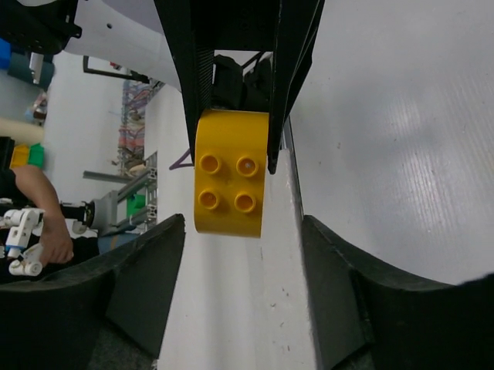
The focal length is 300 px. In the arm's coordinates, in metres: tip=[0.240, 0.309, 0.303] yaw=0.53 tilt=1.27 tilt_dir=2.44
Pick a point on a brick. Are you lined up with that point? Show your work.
Brick: at (229, 173)
Spot straight below the gripper: (242, 221)
Error right in the picture ≈ 0.012 m, after correcting for the viewing angle (in raw pixels, the point is left of the landing spot)
Error up in the picture ≈ 0.018 m
Picture right, in the arm's axes = (cos(yaw), sin(yaw)) = (cos(0.53), sin(0.53)) = (0.863, 0.506)
Picture up, in the arm's axes = (-sin(yaw), cos(yaw)) = (-0.506, 0.863)
Move = error right × picture right + error up × picture up = 0.012 × (0.863, 0.506) + 0.018 × (-0.506, 0.863) = (0.001, 0.022) m
Goal = tip + move = (0.240, 0.309) + (0.001, 0.022) = (0.241, 0.331) m
Distance to move = √(0.001² + 0.022²) = 0.022 m
Lined up (within 0.02 m)? 0.022 ≥ 0.02, so no
